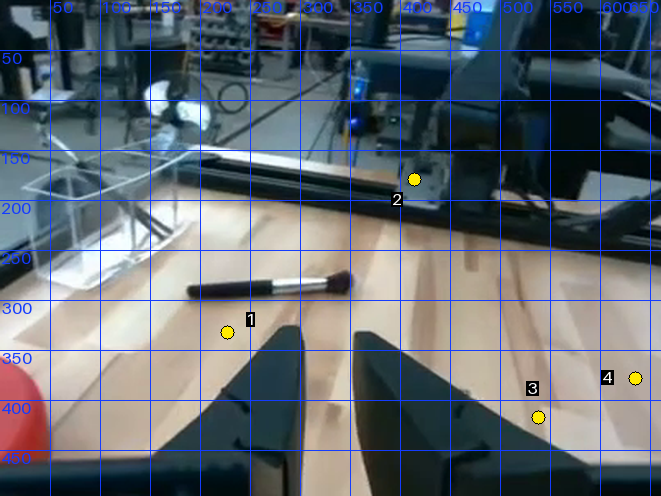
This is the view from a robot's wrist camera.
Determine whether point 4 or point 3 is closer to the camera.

Point 3

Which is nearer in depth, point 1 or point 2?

Point 1

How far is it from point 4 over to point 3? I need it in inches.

About 4.0 in

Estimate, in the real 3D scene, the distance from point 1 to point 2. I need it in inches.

About 14.4 in

